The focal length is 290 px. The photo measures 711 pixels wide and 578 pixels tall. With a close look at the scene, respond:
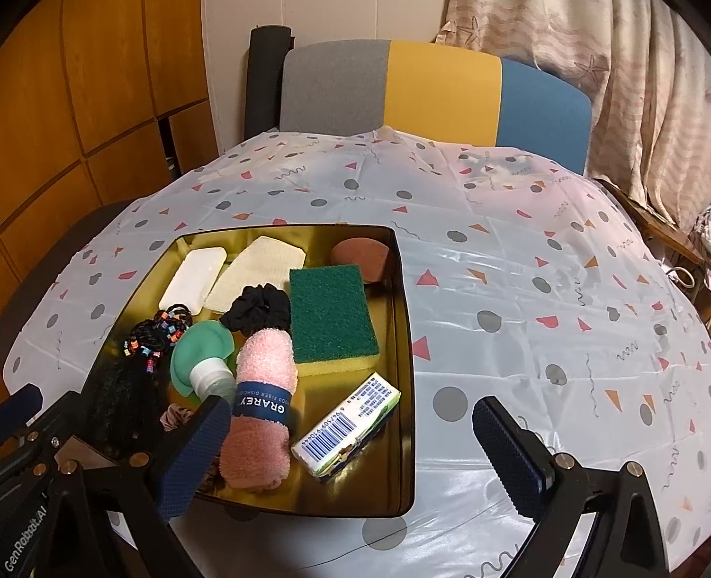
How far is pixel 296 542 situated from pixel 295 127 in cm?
109.7

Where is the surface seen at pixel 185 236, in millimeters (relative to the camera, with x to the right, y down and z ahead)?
(-216, -71, 324)

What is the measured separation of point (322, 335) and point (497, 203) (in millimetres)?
519

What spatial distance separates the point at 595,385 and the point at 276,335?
33.6 centimetres

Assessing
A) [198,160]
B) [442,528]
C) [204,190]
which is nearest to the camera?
[442,528]

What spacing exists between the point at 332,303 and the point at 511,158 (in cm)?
73.8

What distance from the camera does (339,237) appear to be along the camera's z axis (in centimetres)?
32.5

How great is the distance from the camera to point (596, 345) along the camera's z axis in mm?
270

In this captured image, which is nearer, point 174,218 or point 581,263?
point 581,263

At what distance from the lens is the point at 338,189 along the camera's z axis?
52.1 centimetres

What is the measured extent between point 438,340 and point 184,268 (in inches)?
11.92

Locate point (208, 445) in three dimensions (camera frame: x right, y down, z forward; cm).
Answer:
(-5.0, 5.2, 7.9)

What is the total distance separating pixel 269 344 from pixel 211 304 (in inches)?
4.21

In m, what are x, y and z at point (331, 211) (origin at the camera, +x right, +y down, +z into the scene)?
(-0.037, -0.121, 0.442)

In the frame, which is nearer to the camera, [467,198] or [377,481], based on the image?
[377,481]

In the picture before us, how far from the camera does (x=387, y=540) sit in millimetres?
141

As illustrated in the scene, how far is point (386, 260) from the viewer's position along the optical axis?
0.982ft

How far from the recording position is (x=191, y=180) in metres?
0.605

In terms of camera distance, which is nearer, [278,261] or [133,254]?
[278,261]

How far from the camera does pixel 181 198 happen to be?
520mm

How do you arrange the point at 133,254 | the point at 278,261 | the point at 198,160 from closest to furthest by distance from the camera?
the point at 278,261
the point at 133,254
the point at 198,160

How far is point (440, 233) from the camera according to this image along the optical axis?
0.408 metres

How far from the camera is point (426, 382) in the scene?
237 millimetres
